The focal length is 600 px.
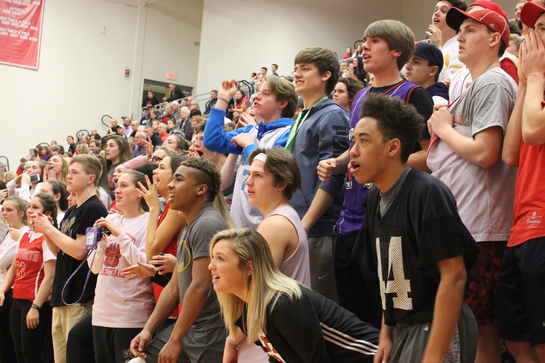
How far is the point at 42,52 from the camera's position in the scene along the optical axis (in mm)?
16308

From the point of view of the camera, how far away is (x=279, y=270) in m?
2.44

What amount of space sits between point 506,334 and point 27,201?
200 inches

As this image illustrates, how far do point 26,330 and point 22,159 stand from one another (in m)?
11.1

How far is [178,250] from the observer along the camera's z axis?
300 cm

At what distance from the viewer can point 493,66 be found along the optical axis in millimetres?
2389

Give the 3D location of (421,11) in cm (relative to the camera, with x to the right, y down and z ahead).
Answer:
(431, -494, 1748)

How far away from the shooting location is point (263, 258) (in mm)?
2316

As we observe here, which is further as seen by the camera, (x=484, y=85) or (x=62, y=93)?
(x=62, y=93)

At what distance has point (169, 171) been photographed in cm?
334

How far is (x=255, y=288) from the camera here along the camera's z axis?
224 cm

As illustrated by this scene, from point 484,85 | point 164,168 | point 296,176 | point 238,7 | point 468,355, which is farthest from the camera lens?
point 238,7

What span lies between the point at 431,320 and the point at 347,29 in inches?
660

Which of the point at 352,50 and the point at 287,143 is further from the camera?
the point at 352,50

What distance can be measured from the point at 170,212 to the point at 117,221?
0.55 metres

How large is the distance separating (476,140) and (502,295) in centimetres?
57

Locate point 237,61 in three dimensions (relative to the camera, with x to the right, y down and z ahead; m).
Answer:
(-0.93, -3.24, 16.45)

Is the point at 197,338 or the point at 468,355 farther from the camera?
the point at 197,338

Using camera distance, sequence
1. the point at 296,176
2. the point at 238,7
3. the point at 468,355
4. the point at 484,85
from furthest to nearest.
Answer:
the point at 238,7 → the point at 296,176 → the point at 484,85 → the point at 468,355

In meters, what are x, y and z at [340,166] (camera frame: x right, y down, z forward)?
(0.31, -0.07, 2.75)

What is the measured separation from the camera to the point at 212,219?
2.92 m

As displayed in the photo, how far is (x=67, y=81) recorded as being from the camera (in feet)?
54.8

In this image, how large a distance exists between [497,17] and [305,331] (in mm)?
1435
